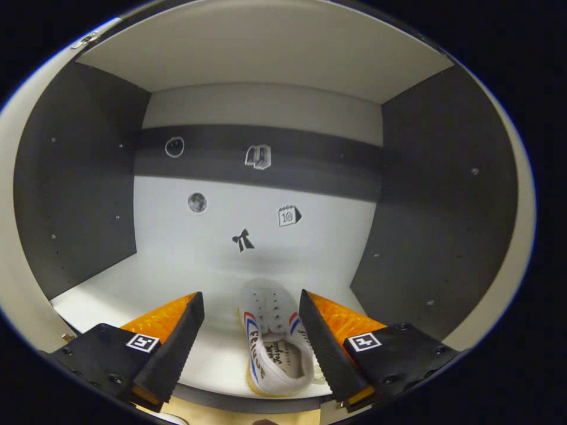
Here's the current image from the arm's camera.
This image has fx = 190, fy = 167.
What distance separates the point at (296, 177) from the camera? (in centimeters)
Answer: 31.3
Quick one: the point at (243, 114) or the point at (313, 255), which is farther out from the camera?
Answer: point at (313, 255)
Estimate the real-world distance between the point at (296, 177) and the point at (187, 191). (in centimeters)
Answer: 19.7
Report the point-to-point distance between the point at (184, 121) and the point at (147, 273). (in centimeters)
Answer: 34.3
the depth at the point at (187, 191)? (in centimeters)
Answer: 30.9
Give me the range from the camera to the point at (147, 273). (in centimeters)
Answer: 27.6
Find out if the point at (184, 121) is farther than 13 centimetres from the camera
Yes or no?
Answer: yes
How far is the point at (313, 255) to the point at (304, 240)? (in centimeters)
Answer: 3.9
